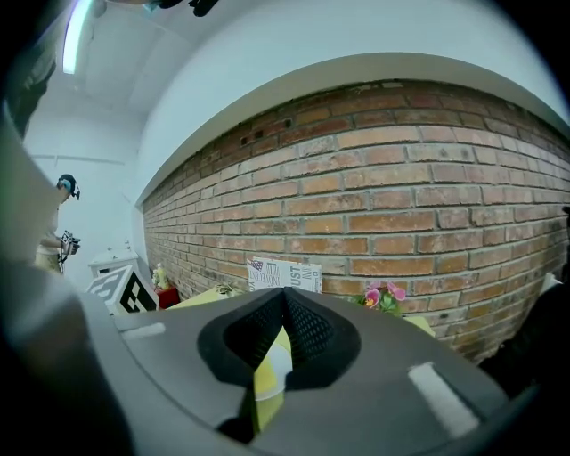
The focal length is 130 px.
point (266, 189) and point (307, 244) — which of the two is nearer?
point (307, 244)

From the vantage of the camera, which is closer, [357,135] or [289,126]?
[357,135]

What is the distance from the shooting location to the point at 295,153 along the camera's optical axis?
1.271ft

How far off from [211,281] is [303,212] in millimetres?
605

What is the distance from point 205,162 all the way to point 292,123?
48.8 cm

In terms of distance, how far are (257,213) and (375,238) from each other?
367 millimetres

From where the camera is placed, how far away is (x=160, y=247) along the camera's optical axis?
1.041 meters

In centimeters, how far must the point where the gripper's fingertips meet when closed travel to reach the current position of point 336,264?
29.4

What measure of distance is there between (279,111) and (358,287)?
2.049ft

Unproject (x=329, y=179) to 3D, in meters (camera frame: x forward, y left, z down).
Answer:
(0.350, -0.121, -0.126)

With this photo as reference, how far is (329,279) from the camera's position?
0.364 meters

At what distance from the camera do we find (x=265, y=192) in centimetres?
44.2

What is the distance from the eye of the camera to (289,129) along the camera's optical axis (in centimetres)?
38.8

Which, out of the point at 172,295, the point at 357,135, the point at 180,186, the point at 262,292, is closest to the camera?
the point at 262,292

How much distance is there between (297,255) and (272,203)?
0.181 m

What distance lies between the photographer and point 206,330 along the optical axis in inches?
1.91

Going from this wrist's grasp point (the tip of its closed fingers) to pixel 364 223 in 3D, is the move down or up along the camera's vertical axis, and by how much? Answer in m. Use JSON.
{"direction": "up", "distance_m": 0.056}

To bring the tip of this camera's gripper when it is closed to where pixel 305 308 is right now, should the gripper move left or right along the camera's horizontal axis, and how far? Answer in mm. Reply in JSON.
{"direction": "right", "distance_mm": 21}

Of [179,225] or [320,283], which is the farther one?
[179,225]

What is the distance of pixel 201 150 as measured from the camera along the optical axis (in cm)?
61.8

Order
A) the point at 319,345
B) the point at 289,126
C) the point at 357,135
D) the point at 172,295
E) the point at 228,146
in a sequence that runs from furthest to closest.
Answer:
the point at 172,295 > the point at 228,146 > the point at 289,126 > the point at 357,135 > the point at 319,345

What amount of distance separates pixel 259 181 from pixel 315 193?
204 millimetres

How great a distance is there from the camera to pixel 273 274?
0.388m

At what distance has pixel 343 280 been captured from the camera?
1.135 ft

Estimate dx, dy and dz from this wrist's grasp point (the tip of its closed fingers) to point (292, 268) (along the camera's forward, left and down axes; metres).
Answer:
(0.247, -0.028, 0.064)

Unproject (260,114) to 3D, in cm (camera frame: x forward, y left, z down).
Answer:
(43.1, 9.4, -42.9)

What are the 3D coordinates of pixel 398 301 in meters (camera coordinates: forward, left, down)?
(0.212, -0.241, 0.161)
